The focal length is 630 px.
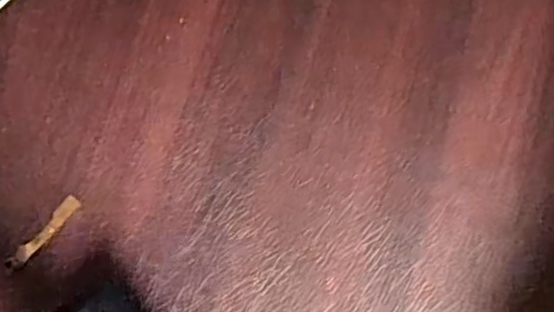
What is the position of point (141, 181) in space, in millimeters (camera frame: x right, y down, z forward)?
(-67, 13, 318)

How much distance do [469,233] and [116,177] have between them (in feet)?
0.575

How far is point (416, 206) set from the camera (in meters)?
0.303

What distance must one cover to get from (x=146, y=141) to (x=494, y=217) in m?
0.175

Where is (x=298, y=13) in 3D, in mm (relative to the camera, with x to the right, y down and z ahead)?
(11, -75, 327)

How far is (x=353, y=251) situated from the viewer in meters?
0.302

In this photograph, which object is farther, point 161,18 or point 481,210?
point 161,18

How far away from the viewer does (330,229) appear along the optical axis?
30.5 cm

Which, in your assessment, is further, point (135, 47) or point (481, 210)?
point (135, 47)

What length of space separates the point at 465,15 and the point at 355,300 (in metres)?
0.154

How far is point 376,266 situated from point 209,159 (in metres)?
0.097

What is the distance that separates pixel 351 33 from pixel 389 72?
2.9cm

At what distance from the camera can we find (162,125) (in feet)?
1.062

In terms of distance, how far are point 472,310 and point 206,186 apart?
0.457 feet

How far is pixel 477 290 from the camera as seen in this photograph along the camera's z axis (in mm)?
294

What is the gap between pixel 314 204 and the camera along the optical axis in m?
0.308

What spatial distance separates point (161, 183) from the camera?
1.040ft

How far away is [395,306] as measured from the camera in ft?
0.971

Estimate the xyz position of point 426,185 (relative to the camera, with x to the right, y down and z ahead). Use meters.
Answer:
(0.073, 0.014, 0.305)

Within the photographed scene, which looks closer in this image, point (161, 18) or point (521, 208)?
point (521, 208)

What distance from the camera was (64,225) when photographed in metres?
0.315
